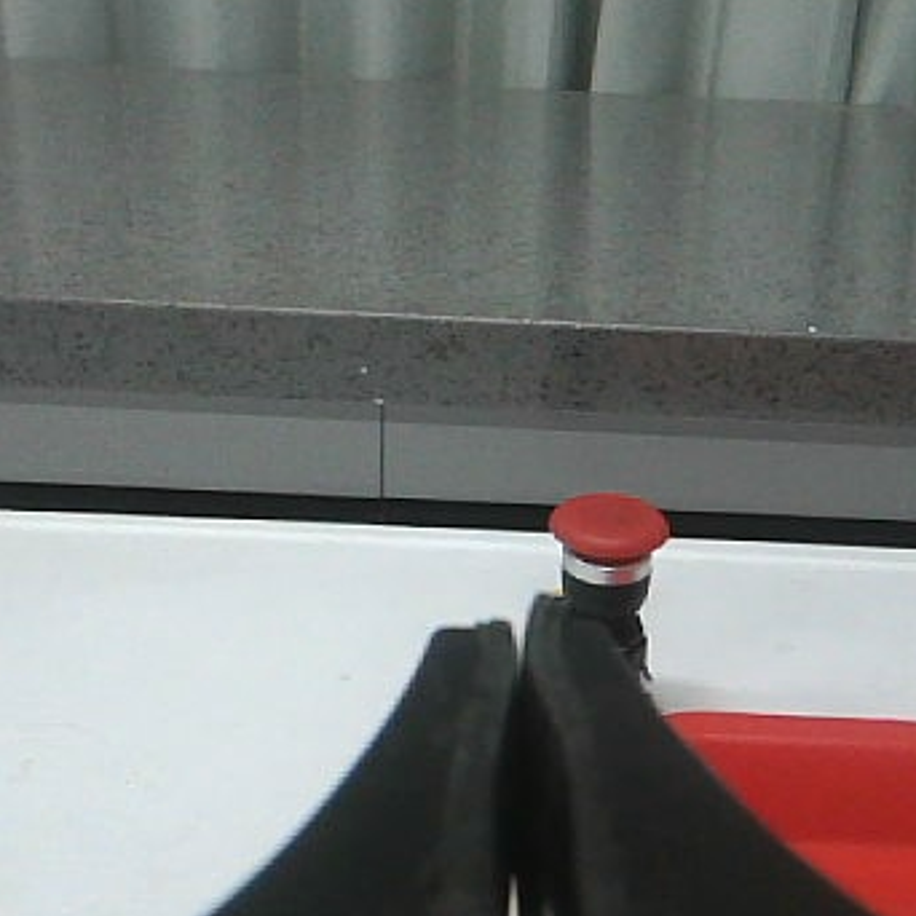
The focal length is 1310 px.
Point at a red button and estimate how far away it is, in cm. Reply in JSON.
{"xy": [603, 526], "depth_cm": 41.4}
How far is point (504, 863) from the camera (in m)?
0.098
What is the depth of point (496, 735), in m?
0.099
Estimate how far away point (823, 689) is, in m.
0.473
